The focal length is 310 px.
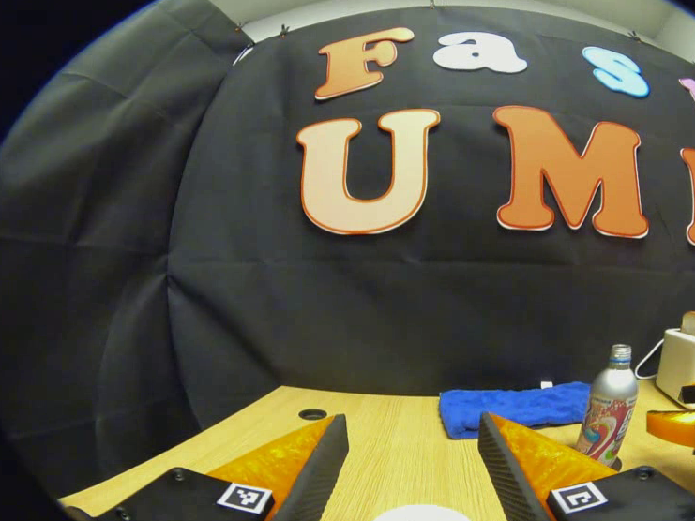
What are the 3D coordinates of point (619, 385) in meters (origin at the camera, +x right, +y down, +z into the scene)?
(0.269, 0.138, 0.182)

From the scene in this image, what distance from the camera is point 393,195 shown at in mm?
582

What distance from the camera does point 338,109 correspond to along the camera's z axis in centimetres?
63.3

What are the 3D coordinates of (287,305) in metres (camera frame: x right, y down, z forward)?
(-0.132, 0.108, 0.634)

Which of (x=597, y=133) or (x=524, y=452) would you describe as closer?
(x=524, y=452)

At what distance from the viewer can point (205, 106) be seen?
72.2cm

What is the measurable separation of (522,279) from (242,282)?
59.3 centimetres

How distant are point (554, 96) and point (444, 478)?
0.863 metres

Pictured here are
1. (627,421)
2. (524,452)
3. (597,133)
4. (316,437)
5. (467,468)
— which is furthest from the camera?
(597,133)

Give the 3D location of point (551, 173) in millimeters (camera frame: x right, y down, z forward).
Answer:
(386, -211, 469)

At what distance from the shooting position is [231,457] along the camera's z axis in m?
0.317

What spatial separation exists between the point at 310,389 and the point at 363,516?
1.435 ft

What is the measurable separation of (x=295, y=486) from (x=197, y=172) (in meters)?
0.799

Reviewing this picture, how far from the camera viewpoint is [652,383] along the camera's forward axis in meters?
0.358

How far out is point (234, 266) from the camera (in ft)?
2.147

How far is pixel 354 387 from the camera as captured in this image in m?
0.605

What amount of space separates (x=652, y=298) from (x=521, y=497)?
0.696m

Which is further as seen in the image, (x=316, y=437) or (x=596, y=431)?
(x=596, y=431)

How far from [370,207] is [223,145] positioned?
451 mm

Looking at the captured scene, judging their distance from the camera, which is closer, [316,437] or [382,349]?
[316,437]

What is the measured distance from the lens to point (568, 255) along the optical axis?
472 millimetres

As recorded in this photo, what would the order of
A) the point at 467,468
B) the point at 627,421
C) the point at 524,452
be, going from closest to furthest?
the point at 524,452
the point at 627,421
the point at 467,468

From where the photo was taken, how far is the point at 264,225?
652 millimetres
